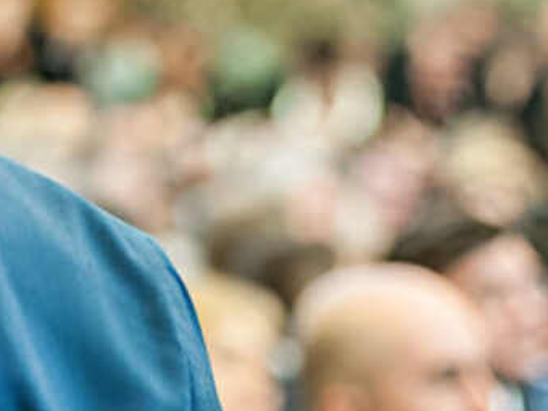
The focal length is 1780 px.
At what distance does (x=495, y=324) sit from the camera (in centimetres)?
455

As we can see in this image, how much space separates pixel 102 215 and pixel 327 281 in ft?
8.67

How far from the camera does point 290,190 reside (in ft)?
21.1

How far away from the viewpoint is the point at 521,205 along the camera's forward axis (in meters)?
6.16

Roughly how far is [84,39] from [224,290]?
8188mm

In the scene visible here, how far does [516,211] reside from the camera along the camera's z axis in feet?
19.7

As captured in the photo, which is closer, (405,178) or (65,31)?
(405,178)

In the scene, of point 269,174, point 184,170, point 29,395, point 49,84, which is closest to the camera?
point 29,395

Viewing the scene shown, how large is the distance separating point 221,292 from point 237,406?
37cm

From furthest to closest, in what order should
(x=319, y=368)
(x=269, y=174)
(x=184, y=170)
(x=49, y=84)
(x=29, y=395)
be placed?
(x=49, y=84)
(x=184, y=170)
(x=269, y=174)
(x=319, y=368)
(x=29, y=395)

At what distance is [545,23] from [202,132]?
5326 millimetres

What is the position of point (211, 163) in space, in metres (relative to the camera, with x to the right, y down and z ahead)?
(-0.30, -0.20, 8.46)

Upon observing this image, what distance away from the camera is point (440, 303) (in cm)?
355

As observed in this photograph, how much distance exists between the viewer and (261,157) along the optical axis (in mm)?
7936

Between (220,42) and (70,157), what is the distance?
9533 millimetres

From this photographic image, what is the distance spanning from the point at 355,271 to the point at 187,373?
258 centimetres

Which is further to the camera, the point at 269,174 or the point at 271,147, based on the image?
the point at 271,147

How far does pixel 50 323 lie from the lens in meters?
1.19

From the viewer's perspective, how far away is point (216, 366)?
3.84 meters

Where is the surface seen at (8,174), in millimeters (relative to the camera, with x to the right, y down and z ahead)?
(-181, -21, 1205)

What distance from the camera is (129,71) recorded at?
11.5 metres

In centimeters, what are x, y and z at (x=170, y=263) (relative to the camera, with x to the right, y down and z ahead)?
(-7, 4, 126)

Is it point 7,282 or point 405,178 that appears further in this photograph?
point 405,178
